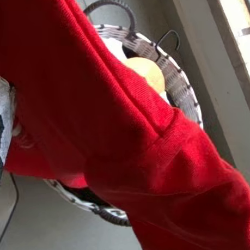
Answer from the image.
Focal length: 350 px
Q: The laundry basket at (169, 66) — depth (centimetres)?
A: 75.4 cm
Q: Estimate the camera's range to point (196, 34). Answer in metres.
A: 1.019 m
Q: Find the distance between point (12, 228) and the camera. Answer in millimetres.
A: 919 mm
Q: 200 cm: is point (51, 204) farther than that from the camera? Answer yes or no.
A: no
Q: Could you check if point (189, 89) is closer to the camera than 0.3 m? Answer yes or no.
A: no
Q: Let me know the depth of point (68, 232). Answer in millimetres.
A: 961 mm
